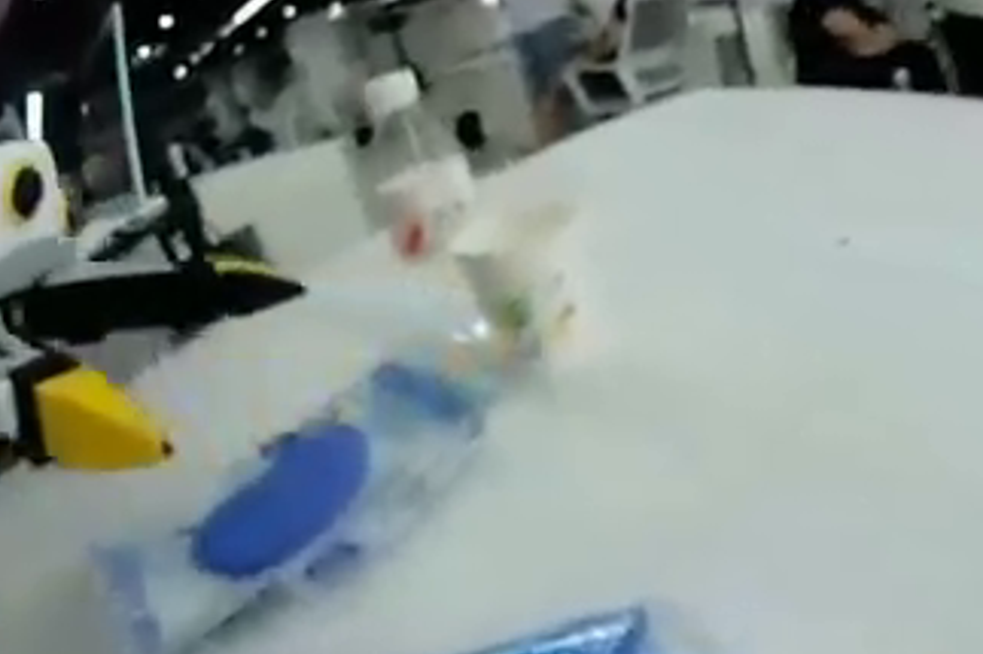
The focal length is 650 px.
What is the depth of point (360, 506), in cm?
28.1
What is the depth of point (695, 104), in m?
0.90
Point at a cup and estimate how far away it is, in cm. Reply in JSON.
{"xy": [512, 250], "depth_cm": 30.4}
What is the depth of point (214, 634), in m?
0.25
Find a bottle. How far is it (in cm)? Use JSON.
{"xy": [418, 180], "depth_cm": 35.1}
